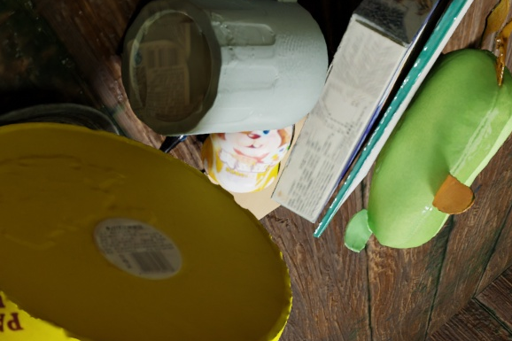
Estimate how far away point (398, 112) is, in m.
0.780
